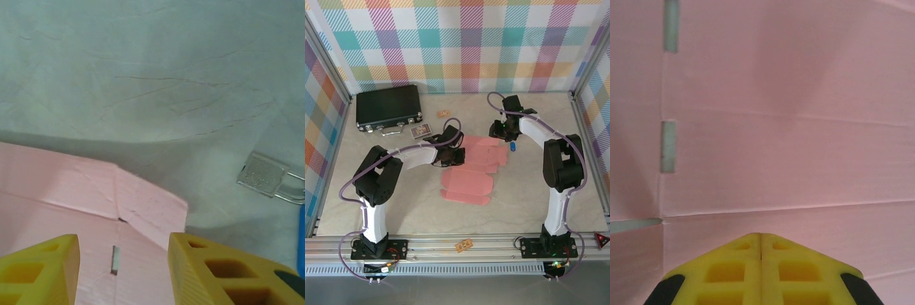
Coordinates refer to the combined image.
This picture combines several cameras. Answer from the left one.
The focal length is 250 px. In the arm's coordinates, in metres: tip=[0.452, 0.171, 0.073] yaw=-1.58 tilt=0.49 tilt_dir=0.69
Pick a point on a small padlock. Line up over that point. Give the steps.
Small padlock: pixel (274, 179)
Going straight down, the gripper lands at: (148, 212)
Error right in the image ≈ 0.061 m
Error up in the image ≈ 0.019 m
Image right, in the arm's axes = (cos(yaw), sin(yaw)) = (cos(-1.58), sin(-1.58)) = (-0.009, -1.000)
Image up, in the arm's axes = (-sin(yaw), cos(yaw)) = (1.000, -0.009)
Move = error right × image right + error up × image up = 0.061 × (-0.009, -1.000) + 0.019 × (1.000, -0.009) = (0.018, -0.061) m
Goal = tip + move = (0.452, 0.171) + (0.018, -0.061) = (0.470, 0.110) m
Length of the move = √(0.018² + (-0.061)²) = 0.064 m
Lined up to begin with (within 0.02 m)? 0.064 ≥ 0.02, so no
